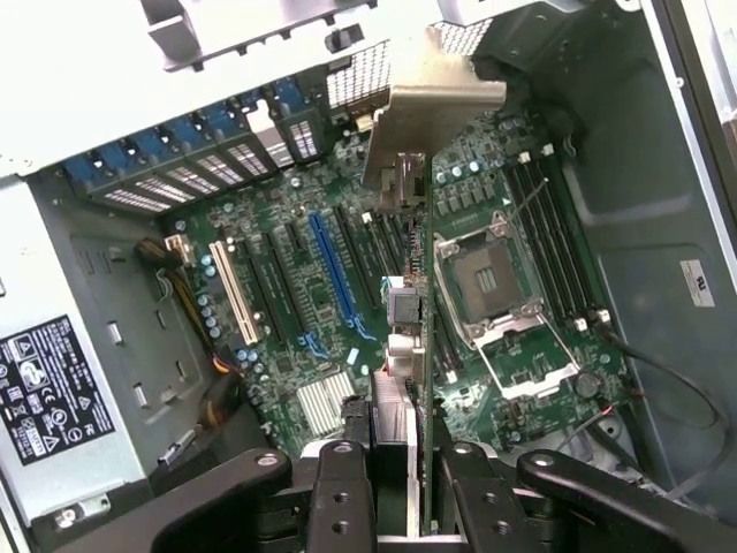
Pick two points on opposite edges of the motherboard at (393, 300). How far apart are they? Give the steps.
True size ≈ 30.9 cm
Edges: (232, 354), (583, 238)
Apparent size = √((583 - 232)² + (354 - 238)²) = 370 px
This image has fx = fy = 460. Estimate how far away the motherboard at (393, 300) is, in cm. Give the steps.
Distance from the camera = focal length · true size / apparent size = 460 · 30.9 / 370 = 38.4 cm
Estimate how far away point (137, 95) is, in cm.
21.9
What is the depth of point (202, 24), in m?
0.381
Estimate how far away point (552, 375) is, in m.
0.338
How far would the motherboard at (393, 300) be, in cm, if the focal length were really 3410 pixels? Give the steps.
Distance from the camera = focal length · true size / apparent size = 3410 · 30.9 / 370 = 284.8 cm
